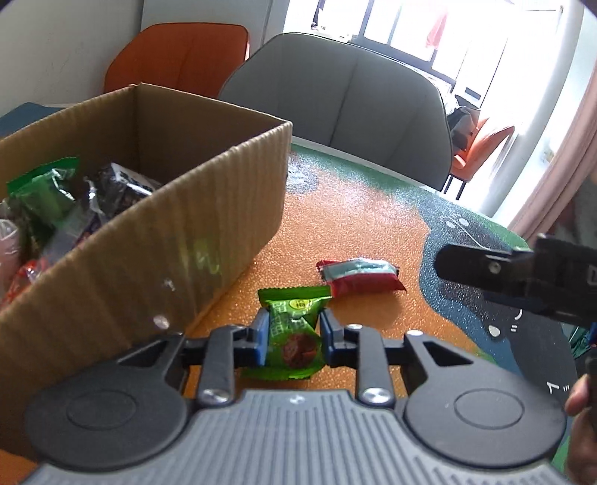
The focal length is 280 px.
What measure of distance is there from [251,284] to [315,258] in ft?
0.189

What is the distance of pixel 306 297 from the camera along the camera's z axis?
141 mm

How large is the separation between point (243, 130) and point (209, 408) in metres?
0.155

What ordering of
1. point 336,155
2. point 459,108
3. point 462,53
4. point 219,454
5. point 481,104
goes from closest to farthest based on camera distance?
point 219,454
point 336,155
point 459,108
point 481,104
point 462,53

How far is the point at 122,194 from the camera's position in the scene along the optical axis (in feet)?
0.367

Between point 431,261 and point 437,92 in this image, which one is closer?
point 431,261

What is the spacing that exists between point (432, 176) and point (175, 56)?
2.387 ft

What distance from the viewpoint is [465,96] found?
7.093 ft

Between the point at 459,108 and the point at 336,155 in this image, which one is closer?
the point at 336,155

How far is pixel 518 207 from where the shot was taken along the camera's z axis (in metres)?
1.332

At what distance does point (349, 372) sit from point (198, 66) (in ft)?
2.536

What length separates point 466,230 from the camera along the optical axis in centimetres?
31.8

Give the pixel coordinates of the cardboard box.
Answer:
(149, 239)

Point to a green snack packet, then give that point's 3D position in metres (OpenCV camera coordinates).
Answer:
(295, 321), at (-0.001, 0.033, 0.128)

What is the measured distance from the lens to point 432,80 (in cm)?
224.2

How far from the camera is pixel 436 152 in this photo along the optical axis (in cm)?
45.4

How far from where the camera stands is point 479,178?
157.5 cm

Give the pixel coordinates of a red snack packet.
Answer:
(360, 278)

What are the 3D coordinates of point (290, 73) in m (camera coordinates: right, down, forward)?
(-0.015, -0.344, 0.462)

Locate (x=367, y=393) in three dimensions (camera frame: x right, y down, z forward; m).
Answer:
(0.018, 0.036, 0.062)
